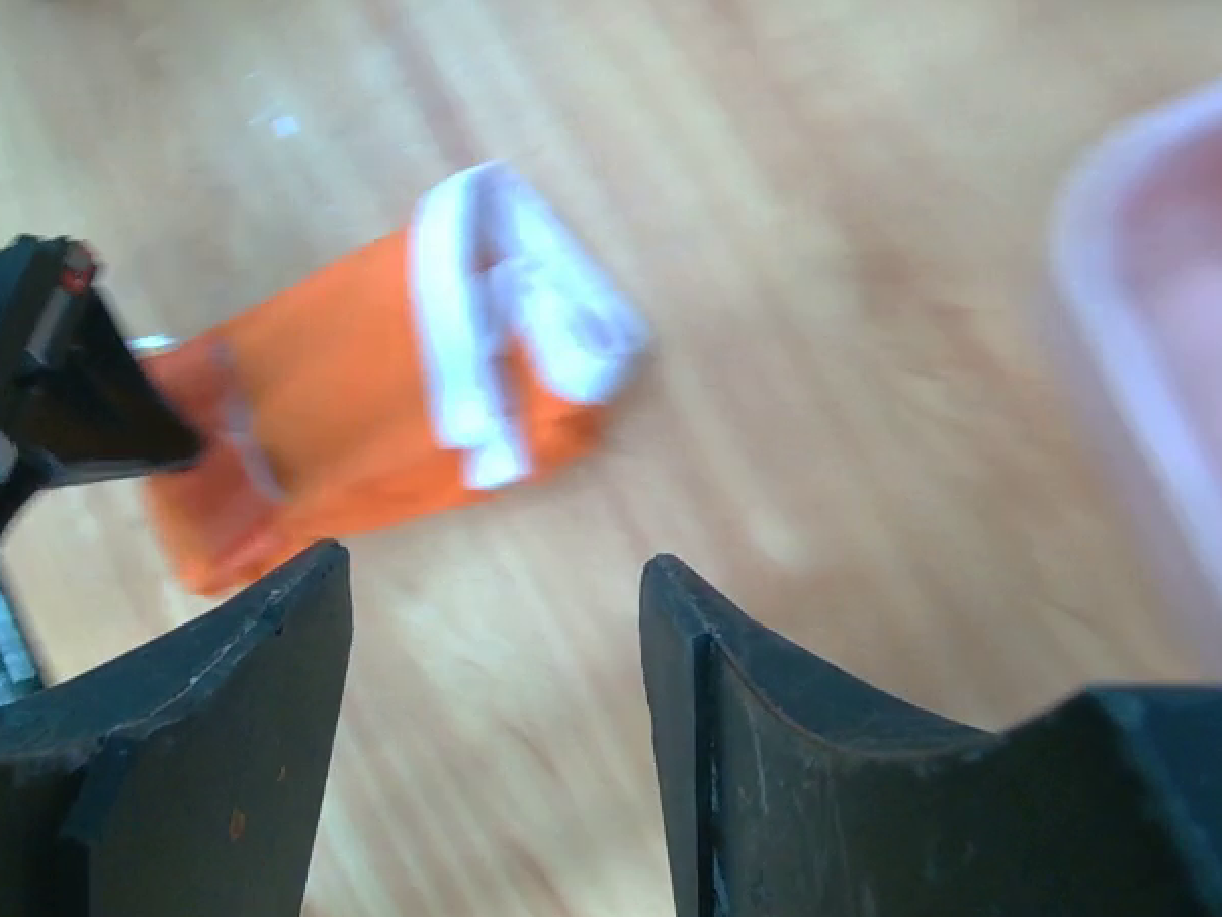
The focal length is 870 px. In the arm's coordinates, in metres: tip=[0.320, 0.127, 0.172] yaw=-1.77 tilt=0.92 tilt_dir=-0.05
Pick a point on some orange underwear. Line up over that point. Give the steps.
Orange underwear: pixel (338, 415)
Where the gripper would land: (609, 525)
Gap right in the image: about -0.097 m
Gap up in the image: about 0.041 m
Image right, in the arm's axes = (cos(yaw), sin(yaw)) = (cos(-1.77), sin(-1.77)) = (-0.198, -0.980)
Image up, in the arm's axes = (-sin(yaw), cos(yaw)) = (0.980, -0.198)
Move = gap right * image right + gap up * image up = -0.097 * (-0.198, -0.980) + 0.041 * (0.980, -0.198) = (0.059, 0.087) m
Goal = tip + move = (0.320, 0.127) + (0.059, 0.087) = (0.379, 0.214) m
Distance to move = sqrt(0.059^2 + 0.087^2) = 0.105 m
Lined up already (within 0.02 m)? 0.105 >= 0.02, so no
